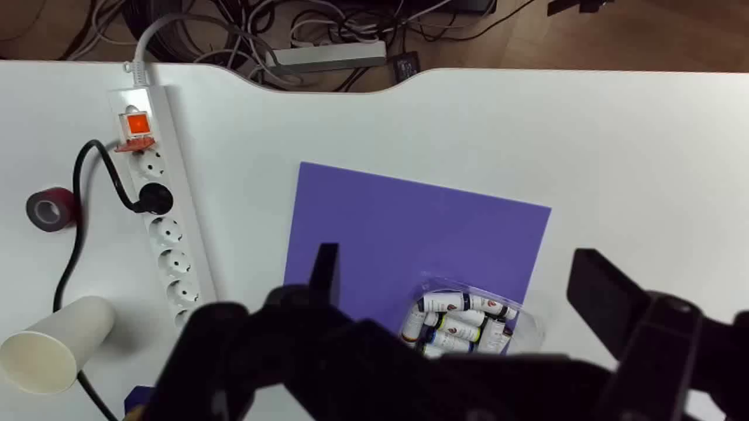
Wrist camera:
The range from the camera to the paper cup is 49.1 centimeters.
